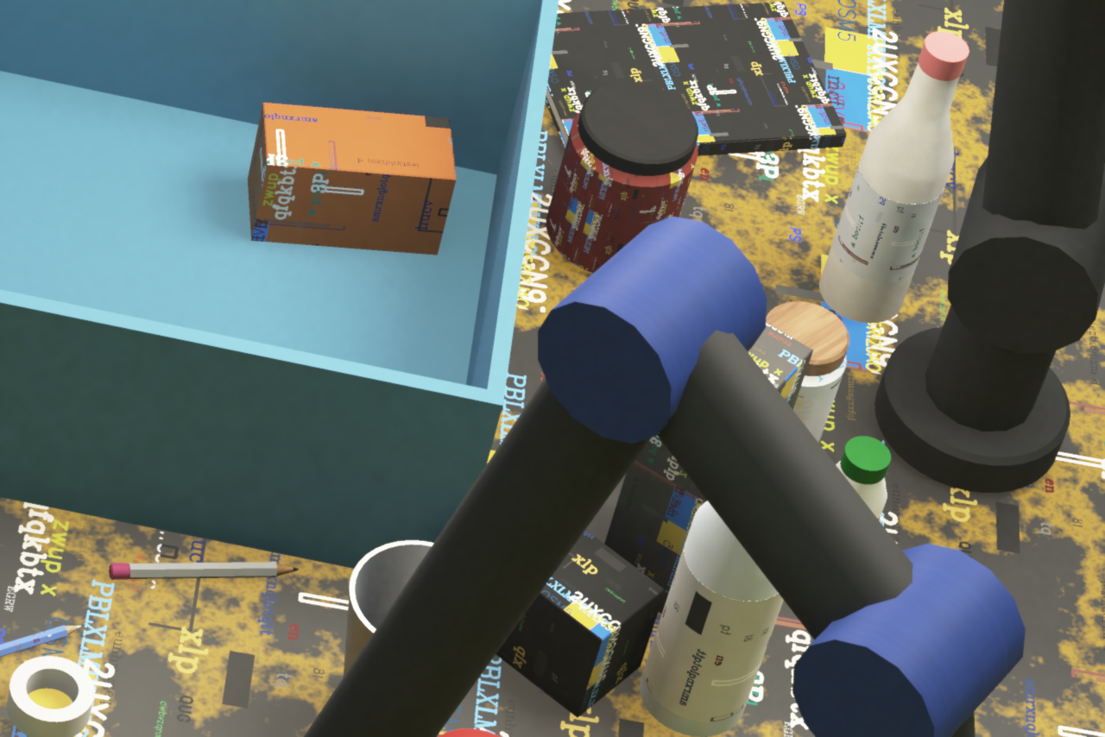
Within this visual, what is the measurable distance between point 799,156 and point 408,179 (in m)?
0.343

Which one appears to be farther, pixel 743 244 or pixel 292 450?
pixel 743 244

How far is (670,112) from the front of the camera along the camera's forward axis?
294.1cm

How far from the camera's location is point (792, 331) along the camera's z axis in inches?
109.47

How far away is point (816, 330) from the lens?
2.785 metres

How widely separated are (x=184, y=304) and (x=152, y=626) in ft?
0.924

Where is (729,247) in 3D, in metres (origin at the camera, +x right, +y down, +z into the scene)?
(0.084, -0.057, 2.050)

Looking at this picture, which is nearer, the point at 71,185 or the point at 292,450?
the point at 292,450

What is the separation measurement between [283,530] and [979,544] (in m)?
0.474

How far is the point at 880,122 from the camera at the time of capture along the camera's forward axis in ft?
9.564

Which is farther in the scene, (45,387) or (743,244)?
(743,244)

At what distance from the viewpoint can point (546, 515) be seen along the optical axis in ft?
6.984

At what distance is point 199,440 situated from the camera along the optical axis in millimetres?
2678

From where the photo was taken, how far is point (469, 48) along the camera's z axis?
294.9 cm

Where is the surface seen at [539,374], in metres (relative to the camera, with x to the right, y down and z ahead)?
(-0.009, 0.004, 2.902)

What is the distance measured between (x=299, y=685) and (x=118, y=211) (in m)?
0.419

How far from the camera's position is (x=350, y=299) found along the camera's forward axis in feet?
9.553
